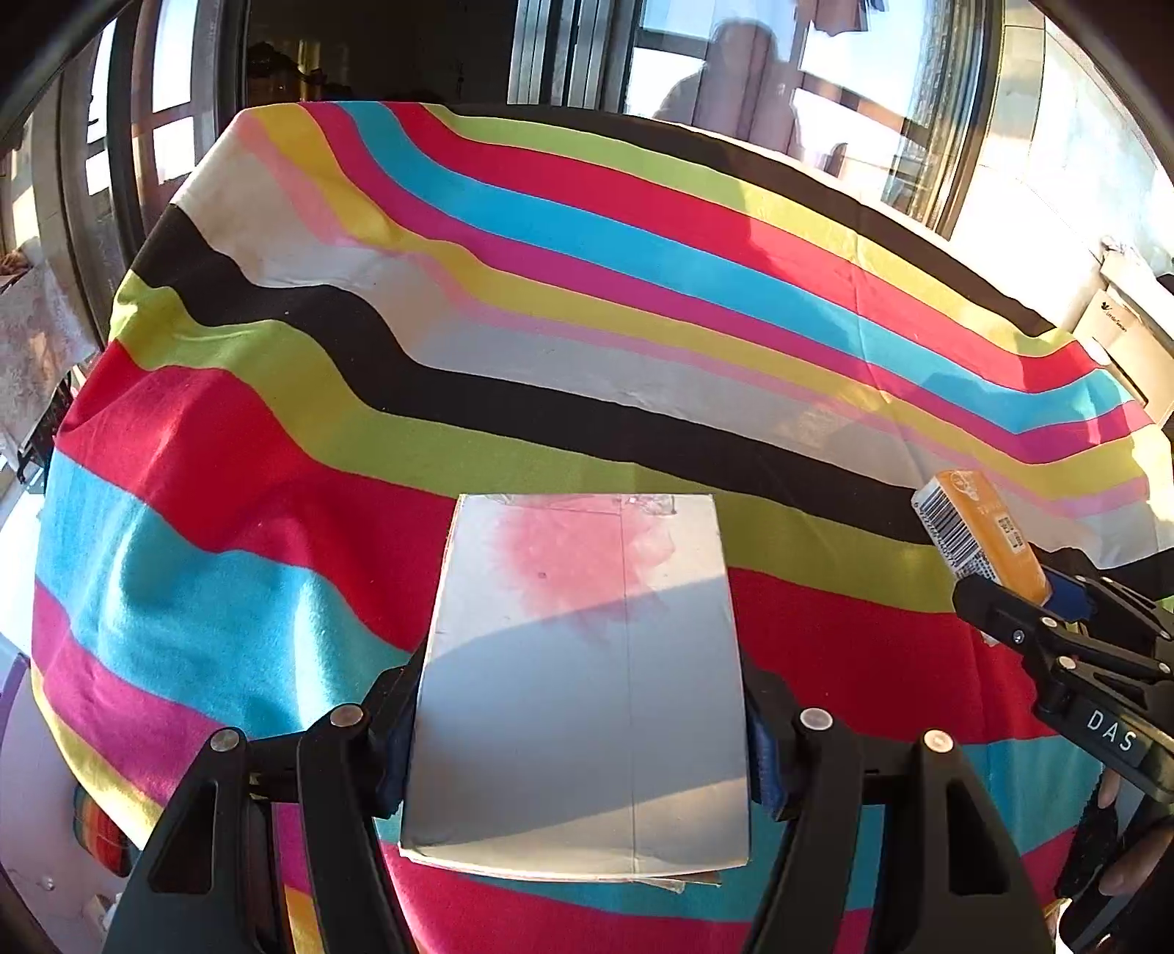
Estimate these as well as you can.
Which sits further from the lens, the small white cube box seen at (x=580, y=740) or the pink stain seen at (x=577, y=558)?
the pink stain
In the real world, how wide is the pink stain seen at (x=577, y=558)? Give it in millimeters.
36 millimeters
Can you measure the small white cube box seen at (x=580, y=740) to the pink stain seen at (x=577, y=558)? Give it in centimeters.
4.1 centimeters
